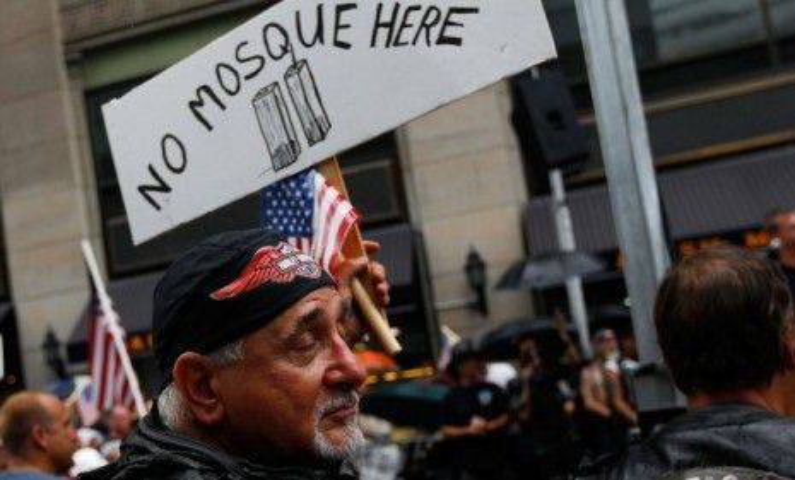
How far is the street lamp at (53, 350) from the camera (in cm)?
800.6
